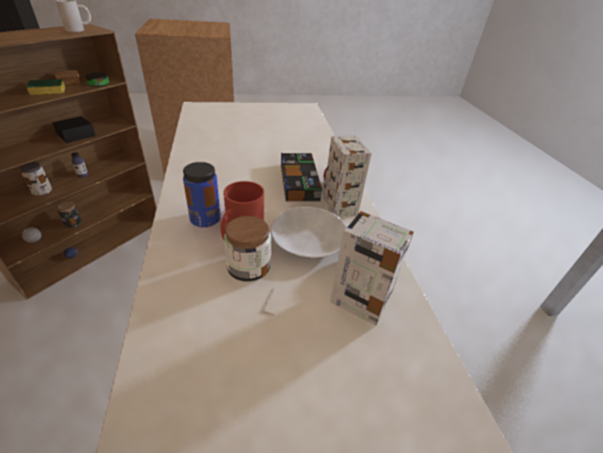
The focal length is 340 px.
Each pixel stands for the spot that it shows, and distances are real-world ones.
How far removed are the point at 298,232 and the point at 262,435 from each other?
16.09 inches

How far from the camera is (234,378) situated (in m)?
0.502

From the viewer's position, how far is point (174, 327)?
0.561m

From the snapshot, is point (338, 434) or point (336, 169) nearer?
point (338, 434)

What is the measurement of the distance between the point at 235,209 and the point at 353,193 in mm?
281

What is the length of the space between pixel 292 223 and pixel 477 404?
472 millimetres

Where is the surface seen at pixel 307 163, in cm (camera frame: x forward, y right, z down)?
(93.2, 1.7, -17.0)

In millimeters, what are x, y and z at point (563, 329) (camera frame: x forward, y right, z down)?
(1628, 1243, 489)

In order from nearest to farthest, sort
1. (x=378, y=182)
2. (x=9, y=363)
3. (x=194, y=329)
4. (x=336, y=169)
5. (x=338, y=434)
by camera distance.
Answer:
(x=338, y=434) < (x=194, y=329) < (x=336, y=169) < (x=9, y=363) < (x=378, y=182)

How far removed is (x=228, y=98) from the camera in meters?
2.080

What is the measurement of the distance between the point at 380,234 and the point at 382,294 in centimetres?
10.0

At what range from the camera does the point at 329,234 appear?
0.761 m

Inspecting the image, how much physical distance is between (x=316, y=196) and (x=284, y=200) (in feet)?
0.264

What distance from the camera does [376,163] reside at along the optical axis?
2.776m

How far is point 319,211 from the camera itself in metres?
0.789

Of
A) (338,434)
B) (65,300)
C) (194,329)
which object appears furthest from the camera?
(65,300)

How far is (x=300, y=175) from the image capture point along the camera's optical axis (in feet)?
2.896

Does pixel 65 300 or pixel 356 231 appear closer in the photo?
pixel 356 231

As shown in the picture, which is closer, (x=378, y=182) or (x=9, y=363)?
(x=9, y=363)

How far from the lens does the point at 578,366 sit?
1482 mm

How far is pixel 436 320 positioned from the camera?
608 mm

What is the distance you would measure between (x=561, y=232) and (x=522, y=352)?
3.700 ft

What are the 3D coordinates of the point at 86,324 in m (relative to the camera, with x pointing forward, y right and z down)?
(1.472, -0.922, 0.418)
